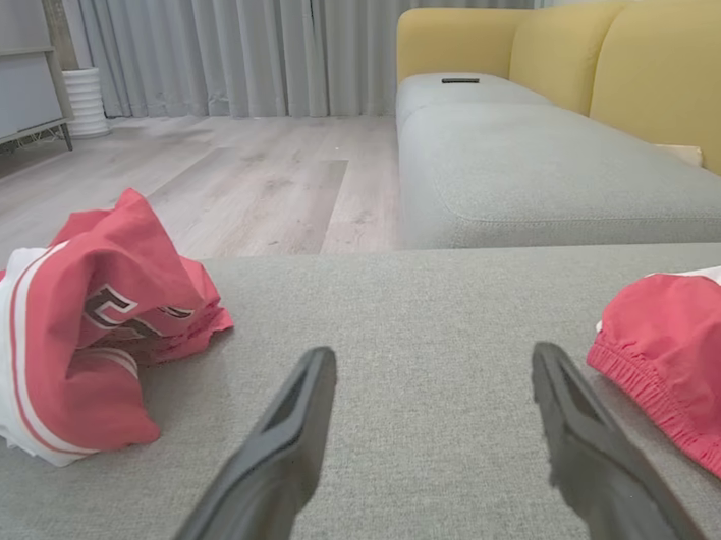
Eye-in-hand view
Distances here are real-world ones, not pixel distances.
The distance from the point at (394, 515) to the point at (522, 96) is 6.1 ft.
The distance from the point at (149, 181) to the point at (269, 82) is 6.1 ft.
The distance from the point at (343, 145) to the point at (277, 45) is 4.4 ft.
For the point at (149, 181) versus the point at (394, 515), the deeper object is the point at (149, 181).
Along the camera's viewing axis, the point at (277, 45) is 12.3 ft out.
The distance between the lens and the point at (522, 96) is 6.0 ft.
